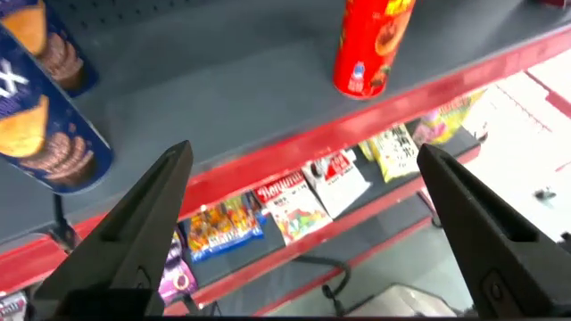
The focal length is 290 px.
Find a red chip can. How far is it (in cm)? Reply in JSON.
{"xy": [376, 18], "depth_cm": 26.5}
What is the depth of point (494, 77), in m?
0.410
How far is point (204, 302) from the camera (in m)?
0.620
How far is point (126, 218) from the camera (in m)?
0.087
